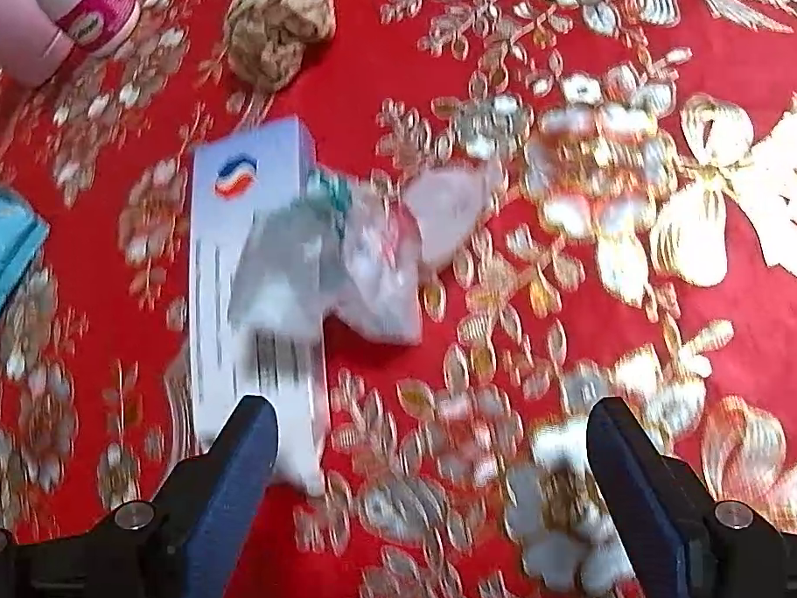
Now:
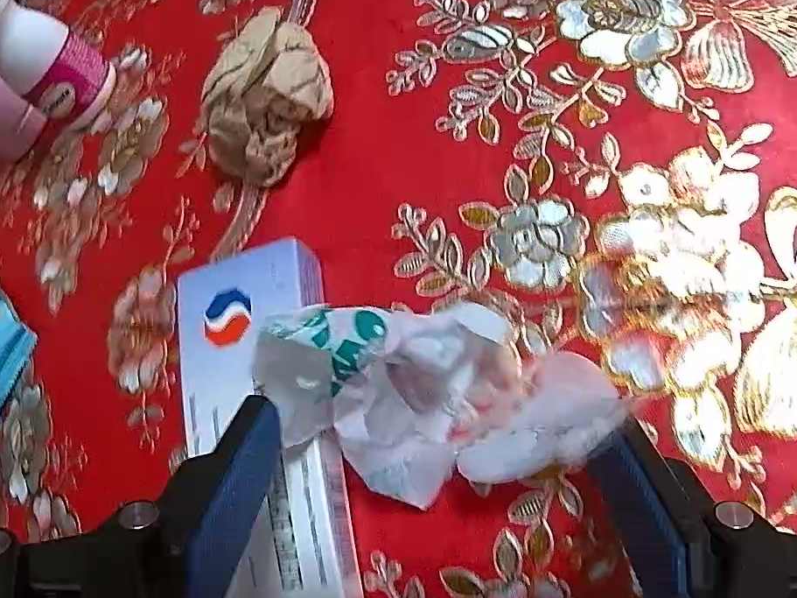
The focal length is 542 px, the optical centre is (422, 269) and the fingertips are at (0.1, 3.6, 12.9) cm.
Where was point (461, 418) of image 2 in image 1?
[422, 259]
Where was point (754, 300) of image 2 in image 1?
[668, 174]
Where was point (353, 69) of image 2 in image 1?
[352, 4]
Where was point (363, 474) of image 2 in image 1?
[338, 313]
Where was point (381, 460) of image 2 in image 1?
[354, 303]
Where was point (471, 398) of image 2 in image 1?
[431, 241]
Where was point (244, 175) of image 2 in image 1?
[256, 80]
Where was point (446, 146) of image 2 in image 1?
[424, 60]
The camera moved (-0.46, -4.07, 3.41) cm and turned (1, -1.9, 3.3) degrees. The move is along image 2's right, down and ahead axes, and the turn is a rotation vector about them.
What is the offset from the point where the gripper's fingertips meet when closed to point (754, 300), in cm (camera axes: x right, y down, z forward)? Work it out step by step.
Match in image 1: (668, 174)
Lens distortion: too large to triangulate
Estimated depth ≈ 12.2 cm
Right of the camera ≈ 8.7 cm
Down from the camera ≈ 0.8 cm
From the fingertips = (right, down, depth) − fingertips = (8.7, 0.8, 12.2) − (0.1, 3.6, 12.9) = (8.6, -2.8, -0.7) cm
Would closing now pinch that exact spot? no
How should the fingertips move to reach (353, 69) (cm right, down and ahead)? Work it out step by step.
Match in image 1: (352, 4)
Lens distortion: too large to triangulate
Estimated depth ≈ 20.1 cm
Right of the camera ≈ -2.7 cm
Down from the camera ≈ -7.9 cm
From the fingertips = (right, down, depth) − fingertips = (-2.7, -7.9, 20.1) − (0.1, 3.6, 12.9) = (-2.8, -11.5, 7.2) cm
Would closing now pinch that exact spot? no
